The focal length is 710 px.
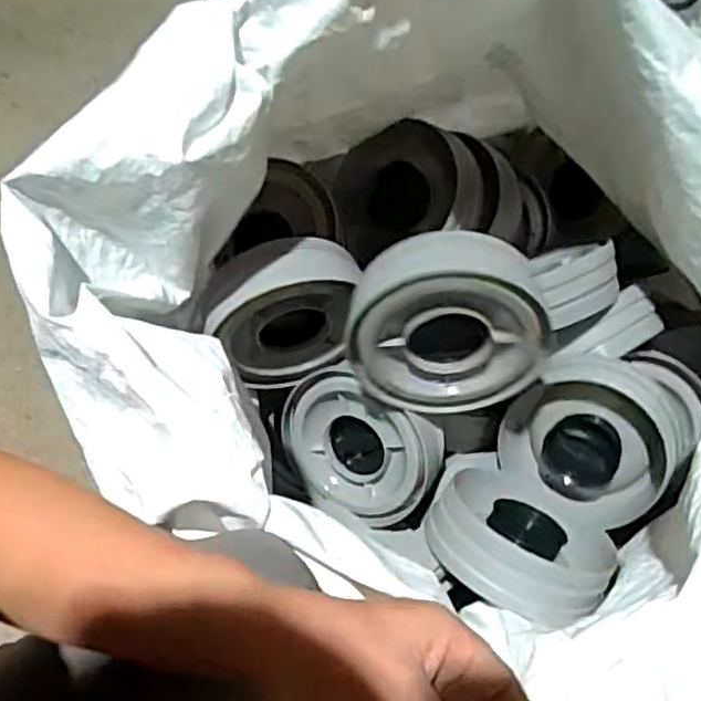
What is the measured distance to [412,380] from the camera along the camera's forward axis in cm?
61.7

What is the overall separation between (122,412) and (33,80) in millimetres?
1308

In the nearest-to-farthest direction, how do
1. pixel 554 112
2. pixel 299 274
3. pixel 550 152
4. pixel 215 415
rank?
pixel 215 415 → pixel 299 274 → pixel 554 112 → pixel 550 152

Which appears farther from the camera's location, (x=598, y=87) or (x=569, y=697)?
(x=598, y=87)

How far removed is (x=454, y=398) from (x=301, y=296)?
161mm

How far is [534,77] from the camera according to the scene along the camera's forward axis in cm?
64.4

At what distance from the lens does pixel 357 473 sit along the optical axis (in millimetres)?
715

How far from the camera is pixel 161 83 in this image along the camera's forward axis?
18.54 inches

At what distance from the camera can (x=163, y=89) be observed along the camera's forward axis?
1.544ft

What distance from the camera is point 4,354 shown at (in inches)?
41.12

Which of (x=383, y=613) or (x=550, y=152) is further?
(x=550, y=152)

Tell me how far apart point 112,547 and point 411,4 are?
399mm

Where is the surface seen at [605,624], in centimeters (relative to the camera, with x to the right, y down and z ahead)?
(15.9, 17.2, 41.8)

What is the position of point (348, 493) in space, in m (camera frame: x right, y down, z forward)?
(-0.002, 0.150, 0.706)

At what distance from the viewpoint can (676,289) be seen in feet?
3.740

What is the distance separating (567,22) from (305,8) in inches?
8.26

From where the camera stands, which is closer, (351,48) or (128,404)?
(128,404)

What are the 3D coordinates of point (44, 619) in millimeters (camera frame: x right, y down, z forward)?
(-147, 131, 328)

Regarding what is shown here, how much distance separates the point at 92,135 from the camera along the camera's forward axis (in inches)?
18.47

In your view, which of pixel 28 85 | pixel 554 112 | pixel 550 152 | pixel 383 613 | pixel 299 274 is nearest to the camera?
pixel 383 613

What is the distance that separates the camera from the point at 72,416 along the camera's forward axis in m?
0.486

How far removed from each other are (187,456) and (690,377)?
508 millimetres

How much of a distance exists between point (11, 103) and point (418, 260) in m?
1.295
